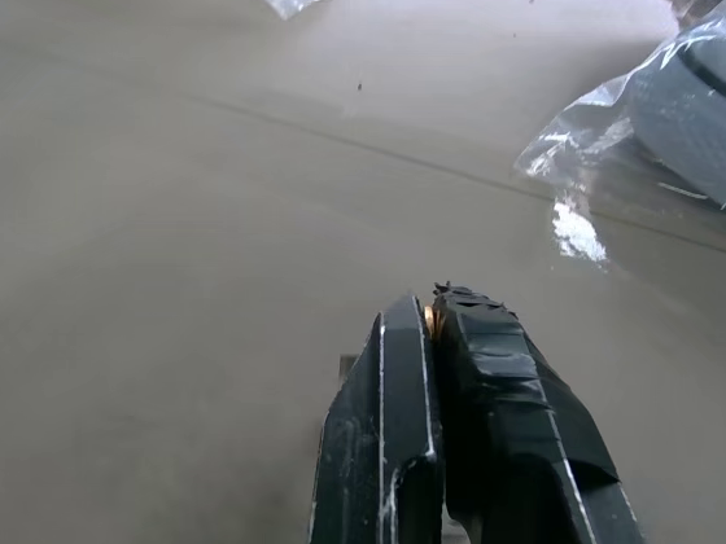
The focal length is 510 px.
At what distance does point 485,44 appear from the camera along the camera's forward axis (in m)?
0.243

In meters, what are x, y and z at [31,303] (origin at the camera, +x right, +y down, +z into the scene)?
(-0.088, 0.008, 0.138)

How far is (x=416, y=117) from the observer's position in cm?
20.3

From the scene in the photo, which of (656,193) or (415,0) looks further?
(415,0)

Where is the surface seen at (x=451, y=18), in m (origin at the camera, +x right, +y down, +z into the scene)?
(0.046, -0.131, 0.263)

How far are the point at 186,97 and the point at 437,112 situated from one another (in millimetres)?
104

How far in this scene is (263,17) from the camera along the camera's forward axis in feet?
0.865

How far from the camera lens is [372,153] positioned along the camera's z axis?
18.7cm

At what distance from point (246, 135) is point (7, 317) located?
100 millimetres

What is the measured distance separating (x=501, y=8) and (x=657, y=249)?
173 millimetres

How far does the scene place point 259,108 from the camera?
208 mm

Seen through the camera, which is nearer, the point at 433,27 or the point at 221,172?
the point at 221,172

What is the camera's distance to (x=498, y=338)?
2.85 inches

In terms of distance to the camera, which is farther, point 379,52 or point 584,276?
point 379,52

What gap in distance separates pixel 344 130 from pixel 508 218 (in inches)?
2.84

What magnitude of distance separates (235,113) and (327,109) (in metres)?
0.037

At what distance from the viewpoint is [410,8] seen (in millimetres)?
272

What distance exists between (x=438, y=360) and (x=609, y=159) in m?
0.153

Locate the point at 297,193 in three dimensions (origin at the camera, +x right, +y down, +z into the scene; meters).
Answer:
(-0.022, -0.026, 0.172)

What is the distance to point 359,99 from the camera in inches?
8.37

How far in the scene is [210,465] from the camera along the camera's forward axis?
0.332 ft
